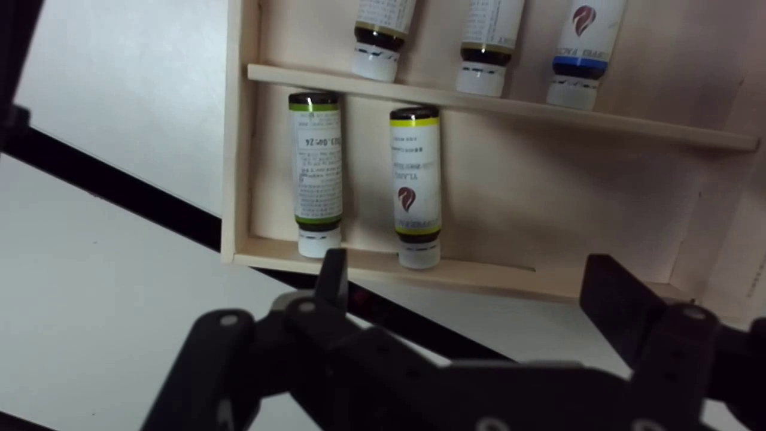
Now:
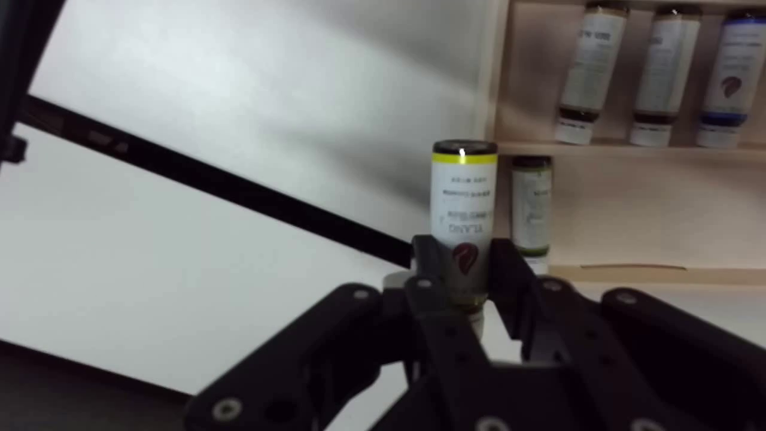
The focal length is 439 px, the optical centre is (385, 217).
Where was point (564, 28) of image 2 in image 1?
out of view
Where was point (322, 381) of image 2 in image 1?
on the gripper
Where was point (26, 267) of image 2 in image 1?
out of view
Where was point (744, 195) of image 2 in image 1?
[613, 182]
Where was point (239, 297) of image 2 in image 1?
out of view
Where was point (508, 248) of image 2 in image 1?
on the gripper
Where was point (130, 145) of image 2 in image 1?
out of view
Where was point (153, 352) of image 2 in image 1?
out of view
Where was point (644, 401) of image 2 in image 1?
on the gripper
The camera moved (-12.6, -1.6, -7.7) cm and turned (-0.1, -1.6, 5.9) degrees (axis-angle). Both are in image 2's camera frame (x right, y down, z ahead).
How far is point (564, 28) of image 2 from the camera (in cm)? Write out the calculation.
Same point in image 1: out of view, so can't triangulate
Estimated depth ~ 26.6 cm
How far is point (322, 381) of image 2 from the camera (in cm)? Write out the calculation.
Same point in image 1: it moves with the camera, so can't triangulate
Estimated depth ~ 9.9 cm
